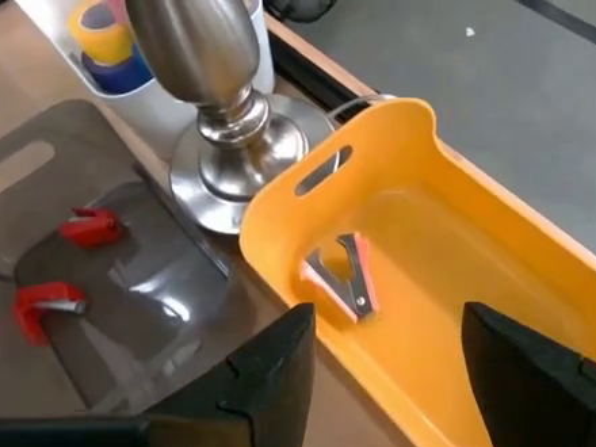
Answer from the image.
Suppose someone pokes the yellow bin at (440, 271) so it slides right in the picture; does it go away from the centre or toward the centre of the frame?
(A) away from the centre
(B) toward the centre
(A) away from the centre
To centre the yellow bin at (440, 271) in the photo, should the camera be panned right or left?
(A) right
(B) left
(A) right
